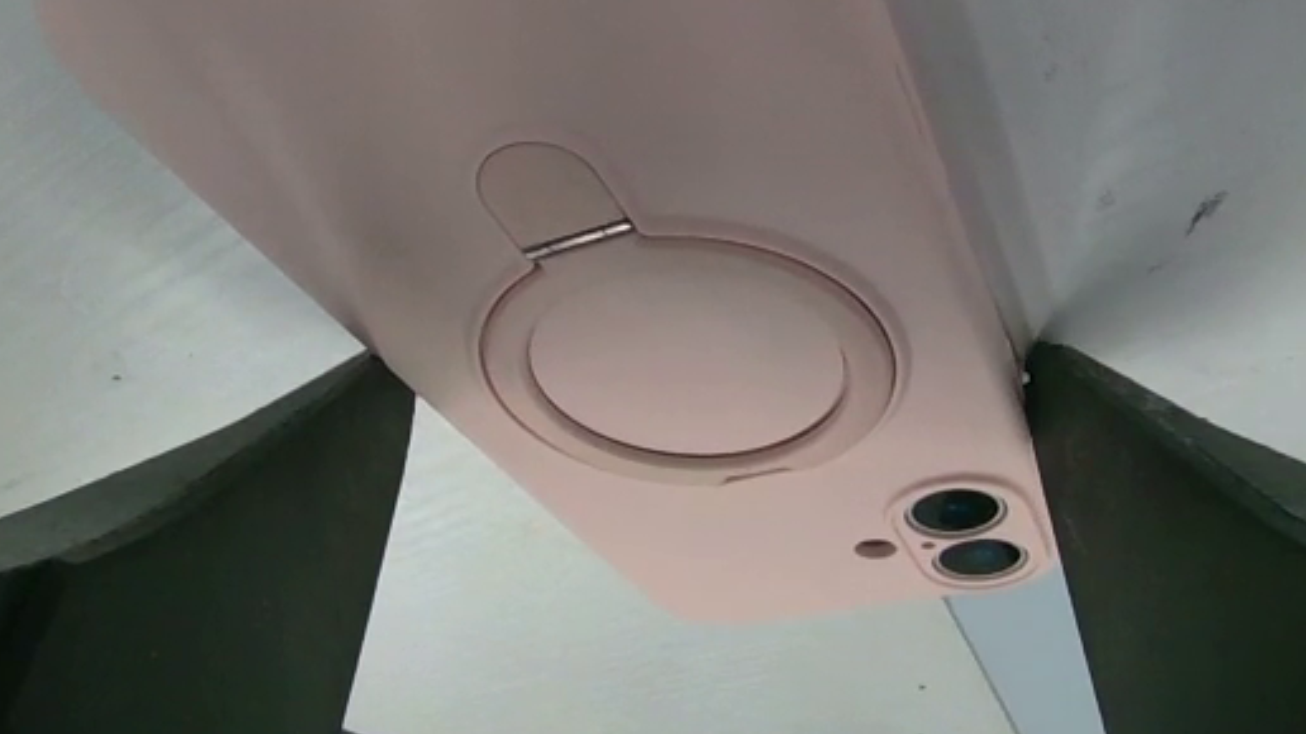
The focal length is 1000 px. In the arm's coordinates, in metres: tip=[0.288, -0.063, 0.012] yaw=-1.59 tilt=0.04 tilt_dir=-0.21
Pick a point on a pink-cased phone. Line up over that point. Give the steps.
Pink-cased phone: at (512, 31)
Where the gripper would land: (723, 365)
Error right in the image ≈ -0.020 m
Error up in the image ≈ 0.063 m
Image right, in the arm's axes = (cos(yaw), sin(yaw)) = (cos(-1.59), sin(-1.59)) = (-0.019, -1.000)
Image up, in the arm's axes = (-sin(yaw), cos(yaw)) = (1.000, -0.019)
Move = error right × image right + error up × image up = -0.020 × (-0.019, -1.000) + 0.063 × (1.000, -0.019) = (0.063, 0.019) m
Target = tip + move = (0.288, -0.063) + (0.063, 0.019) = (0.351, -0.044) m
Length of the move = √(0.063² + 0.019²) = 0.066 m
Already lined up (within 0.02 m)? 0.066 ≥ 0.02, so no
